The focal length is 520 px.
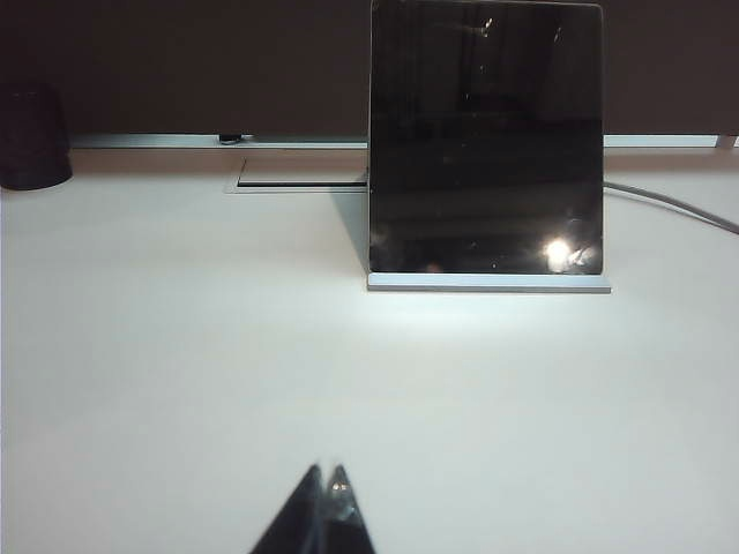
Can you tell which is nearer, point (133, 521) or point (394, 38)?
point (133, 521)

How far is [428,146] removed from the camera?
44.5 centimetres

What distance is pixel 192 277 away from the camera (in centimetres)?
43.4

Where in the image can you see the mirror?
(485,139)

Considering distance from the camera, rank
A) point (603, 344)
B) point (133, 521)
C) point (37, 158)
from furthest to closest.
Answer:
point (37, 158) → point (603, 344) → point (133, 521)

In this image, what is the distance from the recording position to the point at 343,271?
1.466 feet

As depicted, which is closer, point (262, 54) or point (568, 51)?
point (568, 51)

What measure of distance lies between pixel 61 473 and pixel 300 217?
326mm

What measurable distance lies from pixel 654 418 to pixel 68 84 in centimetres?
72.7

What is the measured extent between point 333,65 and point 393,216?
325 millimetres

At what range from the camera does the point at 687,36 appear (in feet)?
2.15

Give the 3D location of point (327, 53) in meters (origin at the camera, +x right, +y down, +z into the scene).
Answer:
(-0.063, -0.285, 0.661)

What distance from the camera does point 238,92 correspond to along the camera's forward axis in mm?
681

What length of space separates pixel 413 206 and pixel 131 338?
24.0 centimetres

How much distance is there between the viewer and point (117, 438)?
289mm

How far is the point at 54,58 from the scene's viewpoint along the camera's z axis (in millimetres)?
635

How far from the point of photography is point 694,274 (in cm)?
45.4

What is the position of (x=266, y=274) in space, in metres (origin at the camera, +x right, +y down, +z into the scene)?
(-0.094, -0.004, 0.440)
